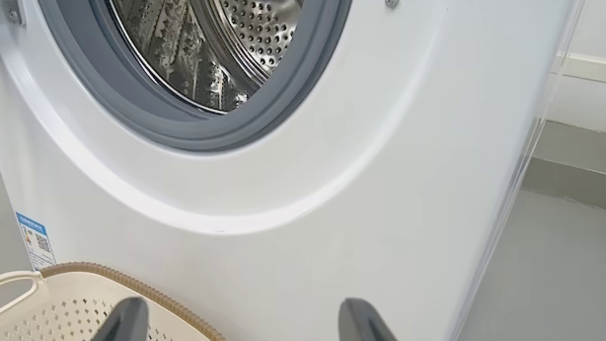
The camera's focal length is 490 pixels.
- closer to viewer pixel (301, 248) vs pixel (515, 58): pixel (515, 58)
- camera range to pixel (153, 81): 51.7 centimetres
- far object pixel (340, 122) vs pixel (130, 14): pixel (130, 14)
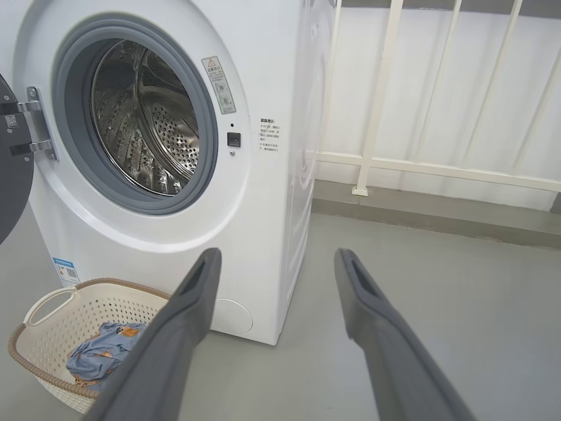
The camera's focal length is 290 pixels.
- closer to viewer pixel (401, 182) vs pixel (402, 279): pixel (402, 279)
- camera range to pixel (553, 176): 114.5 centimetres
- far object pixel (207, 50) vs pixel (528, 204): pixel (528, 204)
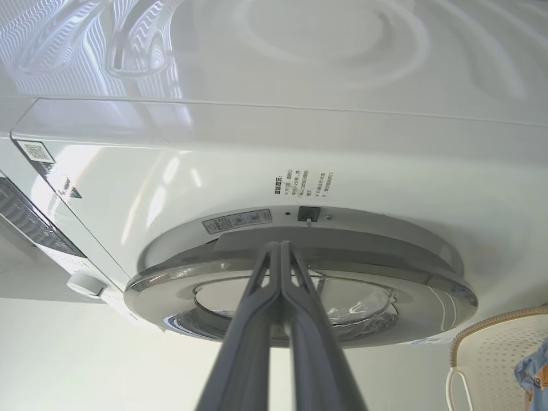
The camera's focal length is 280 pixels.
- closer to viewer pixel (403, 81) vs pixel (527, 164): pixel (527, 164)
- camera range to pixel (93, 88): 22.1 centimetres
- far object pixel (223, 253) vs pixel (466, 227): pixel (466, 227)
